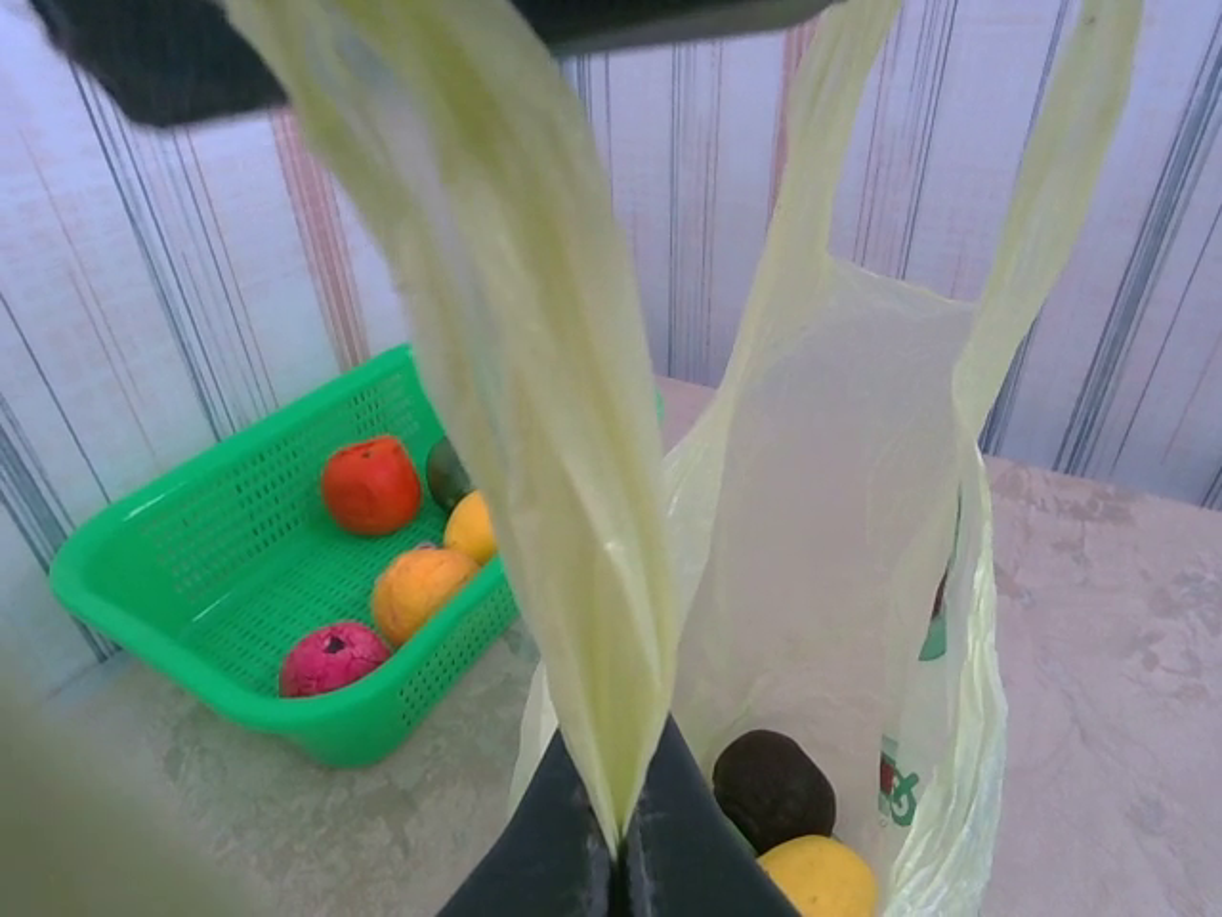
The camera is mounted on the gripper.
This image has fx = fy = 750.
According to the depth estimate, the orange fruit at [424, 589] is 44.9 cm from the camera.
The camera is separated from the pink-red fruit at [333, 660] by 40.9 cm.
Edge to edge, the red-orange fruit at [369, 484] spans 7.1 cm.
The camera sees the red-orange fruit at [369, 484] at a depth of 55.7 cm.
